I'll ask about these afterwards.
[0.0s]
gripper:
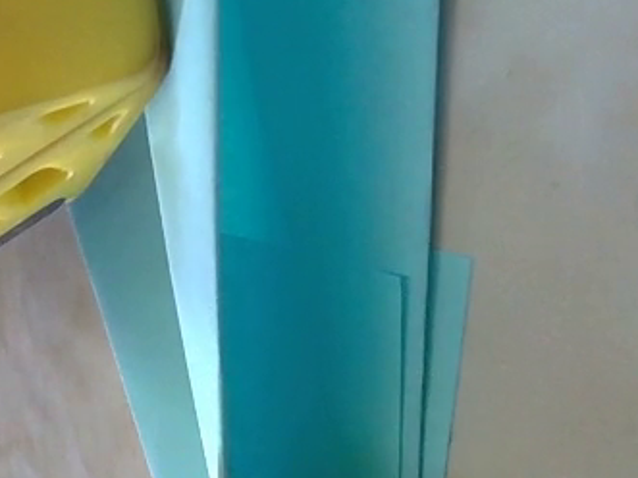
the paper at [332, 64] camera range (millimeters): 90
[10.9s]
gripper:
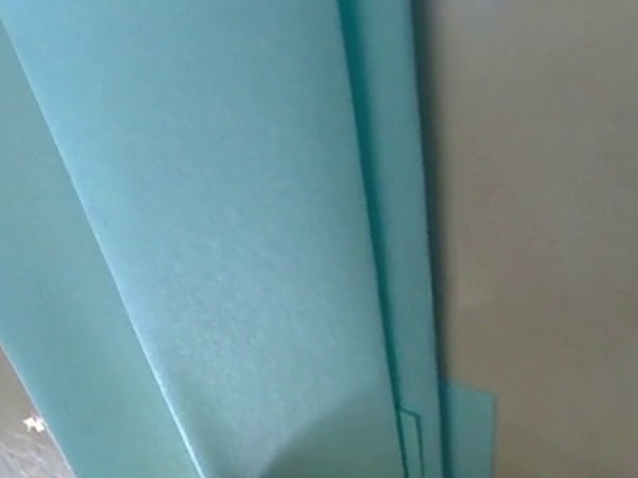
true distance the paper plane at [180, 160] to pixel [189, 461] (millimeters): 40
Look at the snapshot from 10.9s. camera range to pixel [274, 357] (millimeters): 80
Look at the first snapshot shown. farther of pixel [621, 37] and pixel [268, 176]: pixel [268, 176]
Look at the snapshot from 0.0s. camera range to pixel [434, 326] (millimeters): 82
